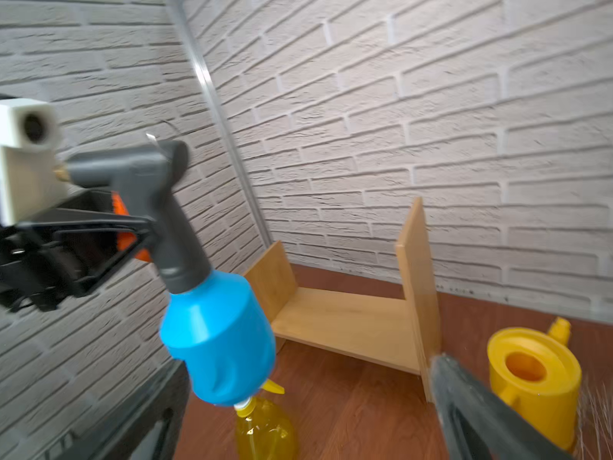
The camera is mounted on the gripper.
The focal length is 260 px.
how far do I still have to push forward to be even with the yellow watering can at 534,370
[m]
0.170 metres
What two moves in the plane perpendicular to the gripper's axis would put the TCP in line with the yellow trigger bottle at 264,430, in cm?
7.8 centimetres to the left, then 36.7 centimetres down
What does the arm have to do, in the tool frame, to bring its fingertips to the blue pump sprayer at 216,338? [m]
0.089 metres to the left, then 0.103 metres down, then 0.105 metres forward
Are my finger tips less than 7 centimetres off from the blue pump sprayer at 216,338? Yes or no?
no
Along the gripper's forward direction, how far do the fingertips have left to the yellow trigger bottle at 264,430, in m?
0.169 metres
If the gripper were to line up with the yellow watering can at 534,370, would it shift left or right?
right
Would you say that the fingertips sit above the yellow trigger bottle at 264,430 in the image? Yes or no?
yes
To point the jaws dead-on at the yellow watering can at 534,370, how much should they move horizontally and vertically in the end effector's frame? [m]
0.299 metres to the right, then 0.230 metres down
